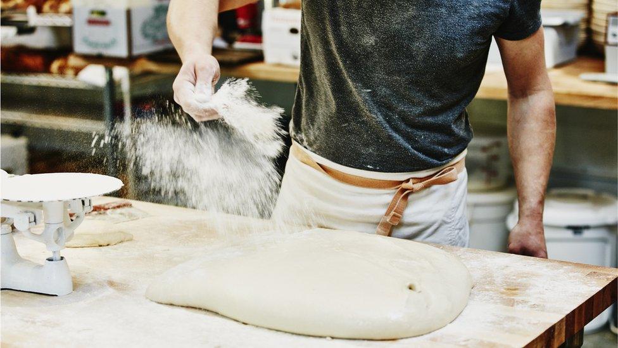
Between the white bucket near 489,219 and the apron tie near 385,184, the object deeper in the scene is the white bucket.
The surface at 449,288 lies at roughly 203 centimetres from the camera.
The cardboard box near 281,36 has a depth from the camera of 361 centimetres.
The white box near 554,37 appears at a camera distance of 341 centimetres.
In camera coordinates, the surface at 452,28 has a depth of 228 centimetres.
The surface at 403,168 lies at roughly 234 centimetres from the camera.
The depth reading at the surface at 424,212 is 237 centimetres.
